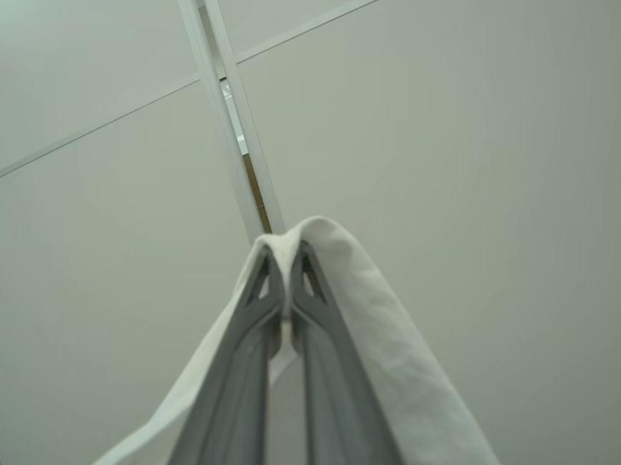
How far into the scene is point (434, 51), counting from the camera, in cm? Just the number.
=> 45.1
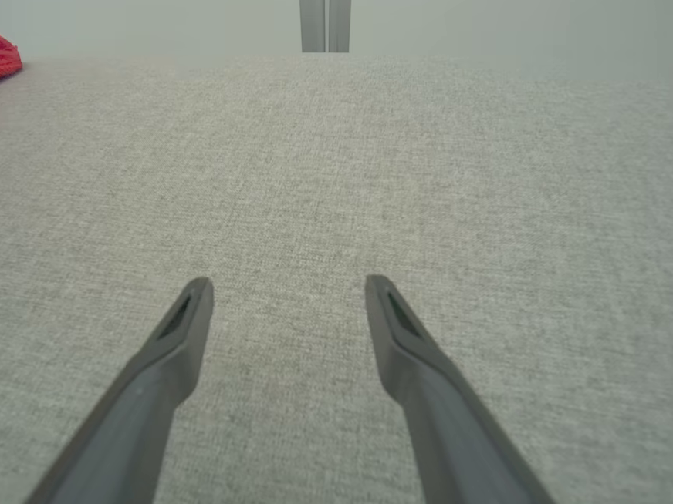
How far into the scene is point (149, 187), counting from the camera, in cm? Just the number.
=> 17.0
